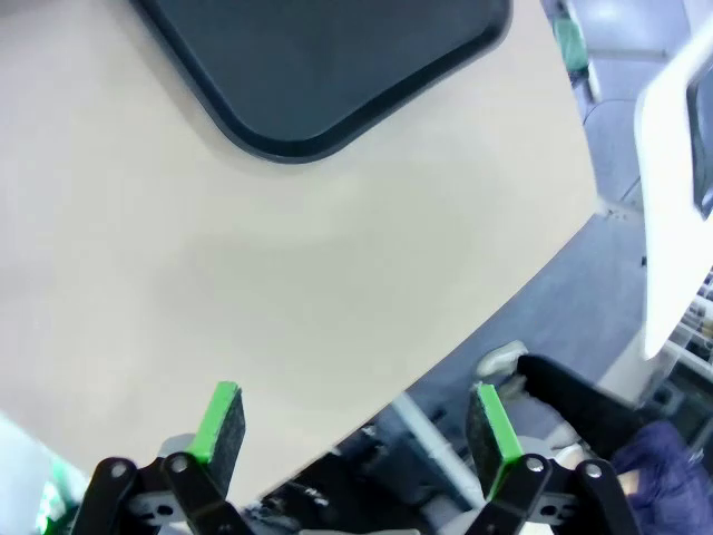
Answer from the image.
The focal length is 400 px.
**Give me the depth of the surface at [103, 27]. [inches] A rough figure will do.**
7 in

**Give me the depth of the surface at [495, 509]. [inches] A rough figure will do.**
3 in

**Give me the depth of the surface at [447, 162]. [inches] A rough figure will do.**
12 in

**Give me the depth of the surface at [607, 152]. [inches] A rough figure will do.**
66 in

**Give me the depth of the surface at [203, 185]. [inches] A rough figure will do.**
10 in

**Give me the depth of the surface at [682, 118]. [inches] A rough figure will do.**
19 in

